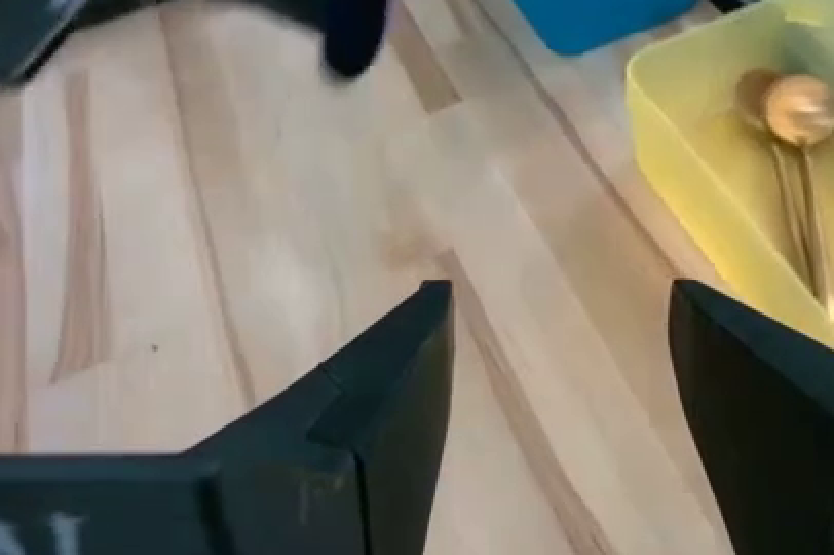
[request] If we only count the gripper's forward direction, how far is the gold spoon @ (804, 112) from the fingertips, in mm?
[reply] 257 millimetres ahead.
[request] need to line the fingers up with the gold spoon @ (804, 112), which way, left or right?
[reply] right
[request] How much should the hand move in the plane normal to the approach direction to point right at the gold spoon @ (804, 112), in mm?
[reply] Move the gripper 146 millimetres right and 26 millimetres down.
